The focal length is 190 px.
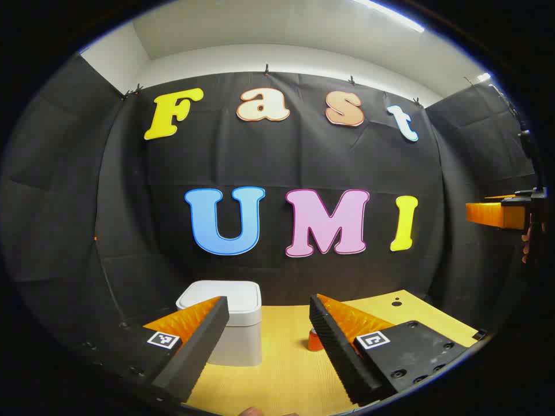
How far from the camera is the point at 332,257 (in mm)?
764

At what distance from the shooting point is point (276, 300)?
30.32 inches

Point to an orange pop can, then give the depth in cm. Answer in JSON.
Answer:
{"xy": [314, 342], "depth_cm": 43.2}

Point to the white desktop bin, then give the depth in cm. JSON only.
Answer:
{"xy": [233, 338], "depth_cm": 34.0}

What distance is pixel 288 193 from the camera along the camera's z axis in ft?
2.413

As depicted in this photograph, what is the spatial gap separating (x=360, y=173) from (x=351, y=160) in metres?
0.076

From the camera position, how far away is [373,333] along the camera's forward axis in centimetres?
6.3

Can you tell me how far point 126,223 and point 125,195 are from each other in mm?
151

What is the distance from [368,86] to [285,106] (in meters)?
0.553

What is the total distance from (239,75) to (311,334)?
4.317 ft

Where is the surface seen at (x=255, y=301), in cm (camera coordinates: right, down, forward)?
(-5.2, 25.5, 39.1)

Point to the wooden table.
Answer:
(282, 370)

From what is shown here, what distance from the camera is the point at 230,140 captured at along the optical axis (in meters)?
0.719

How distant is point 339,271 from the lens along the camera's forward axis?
0.767m

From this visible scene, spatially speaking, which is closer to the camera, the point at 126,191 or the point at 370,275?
the point at 126,191

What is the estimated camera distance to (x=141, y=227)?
2.244 ft

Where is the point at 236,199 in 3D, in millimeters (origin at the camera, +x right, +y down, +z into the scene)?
(-161, -38, 720)

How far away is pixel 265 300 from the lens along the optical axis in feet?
2.515
